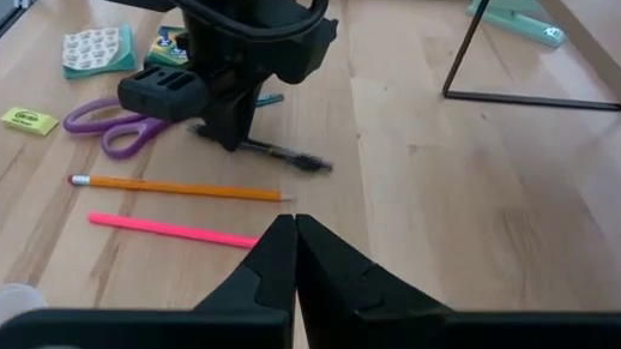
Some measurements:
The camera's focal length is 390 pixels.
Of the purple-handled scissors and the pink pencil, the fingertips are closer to the pink pencil.
